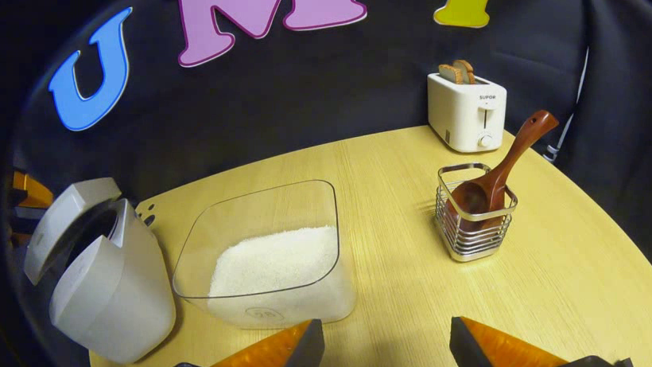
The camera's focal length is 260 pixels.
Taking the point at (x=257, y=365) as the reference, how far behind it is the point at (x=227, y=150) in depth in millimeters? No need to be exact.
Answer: 545mm
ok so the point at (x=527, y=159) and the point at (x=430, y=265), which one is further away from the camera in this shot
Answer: The point at (x=527, y=159)
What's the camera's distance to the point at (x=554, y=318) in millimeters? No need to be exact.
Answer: 163mm
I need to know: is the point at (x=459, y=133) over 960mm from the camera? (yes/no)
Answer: No
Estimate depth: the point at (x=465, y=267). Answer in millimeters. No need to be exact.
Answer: 274mm
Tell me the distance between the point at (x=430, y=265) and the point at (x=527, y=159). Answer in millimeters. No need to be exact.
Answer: 366mm
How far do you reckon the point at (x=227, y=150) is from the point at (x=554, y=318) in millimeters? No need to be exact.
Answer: 745mm
